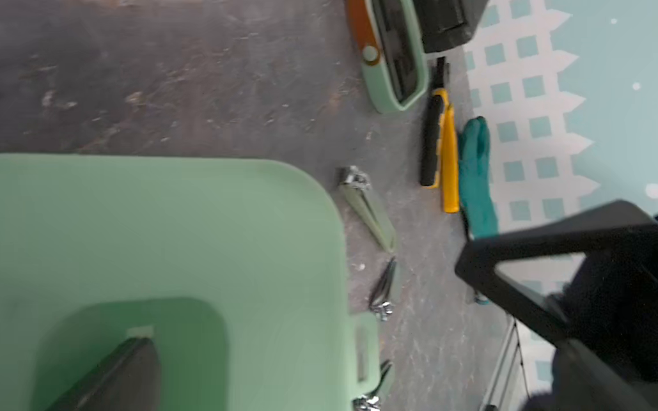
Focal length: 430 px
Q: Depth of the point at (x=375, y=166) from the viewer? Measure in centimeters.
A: Depth: 34.8 cm.
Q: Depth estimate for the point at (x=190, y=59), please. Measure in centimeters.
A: Close to 19.4 cm.
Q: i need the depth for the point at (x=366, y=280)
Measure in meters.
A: Roughly 0.321 m.
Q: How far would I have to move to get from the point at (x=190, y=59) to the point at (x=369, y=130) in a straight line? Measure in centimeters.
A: They're about 17.6 cm apart.
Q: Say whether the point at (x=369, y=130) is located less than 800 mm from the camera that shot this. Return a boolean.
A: True
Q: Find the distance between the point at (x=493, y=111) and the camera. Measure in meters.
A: Its depth is about 0.679 m.
